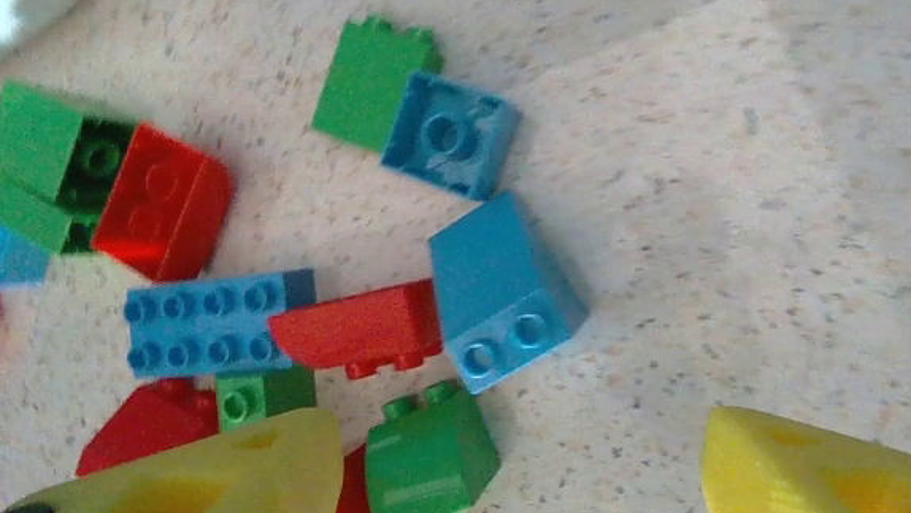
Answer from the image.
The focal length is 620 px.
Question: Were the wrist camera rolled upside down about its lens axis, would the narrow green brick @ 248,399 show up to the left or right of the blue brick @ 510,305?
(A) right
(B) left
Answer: (A)

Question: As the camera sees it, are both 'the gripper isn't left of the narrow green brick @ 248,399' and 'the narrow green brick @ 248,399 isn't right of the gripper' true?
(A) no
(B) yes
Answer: (B)

